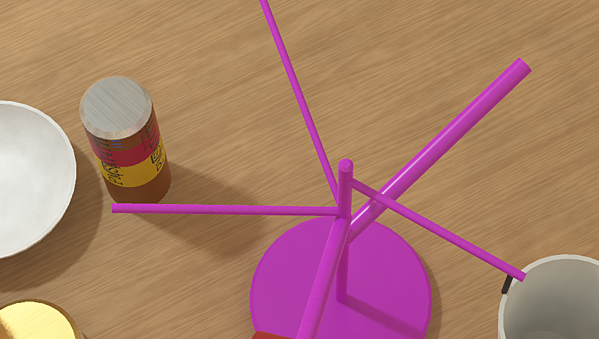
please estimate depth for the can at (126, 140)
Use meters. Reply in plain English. The camera's distance to the can at (126, 140) comes out to 0.882 m.
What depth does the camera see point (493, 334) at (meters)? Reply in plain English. The picture puts point (493, 334) at a depth of 0.945 m.
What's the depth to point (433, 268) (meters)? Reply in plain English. Seen from the camera, point (433, 268) lies at a depth of 0.969 m.
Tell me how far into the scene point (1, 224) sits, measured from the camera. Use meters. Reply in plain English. The range from the camera to point (1, 224) is 0.988 m.
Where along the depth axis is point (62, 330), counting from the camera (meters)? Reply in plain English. The distance from the camera to point (62, 330) is 0.916 m.
